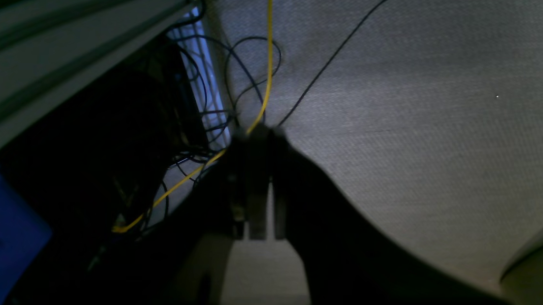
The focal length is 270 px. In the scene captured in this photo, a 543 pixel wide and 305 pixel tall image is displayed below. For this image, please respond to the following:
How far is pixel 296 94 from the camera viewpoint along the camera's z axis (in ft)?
2.159

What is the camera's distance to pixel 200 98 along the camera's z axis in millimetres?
636

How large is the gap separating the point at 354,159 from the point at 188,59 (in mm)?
498

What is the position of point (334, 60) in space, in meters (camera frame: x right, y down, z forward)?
(0.141, -0.206, 0.604)

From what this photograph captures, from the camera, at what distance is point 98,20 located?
0.766ft

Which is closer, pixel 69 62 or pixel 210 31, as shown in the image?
pixel 69 62

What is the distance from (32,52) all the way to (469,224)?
1158 millimetres

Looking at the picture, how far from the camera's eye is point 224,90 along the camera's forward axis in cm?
64.6

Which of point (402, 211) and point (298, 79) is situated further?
point (402, 211)

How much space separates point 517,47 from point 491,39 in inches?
2.68

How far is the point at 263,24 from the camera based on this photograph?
0.567 meters

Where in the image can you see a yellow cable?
(271,58)

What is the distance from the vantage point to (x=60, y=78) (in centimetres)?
18.6

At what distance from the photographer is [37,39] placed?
0.578 feet

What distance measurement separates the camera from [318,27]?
573mm

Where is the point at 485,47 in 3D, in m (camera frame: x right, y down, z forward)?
(0.472, -0.232, 0.595)

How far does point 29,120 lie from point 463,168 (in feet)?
3.084

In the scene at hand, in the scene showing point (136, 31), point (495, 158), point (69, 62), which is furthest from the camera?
point (495, 158)
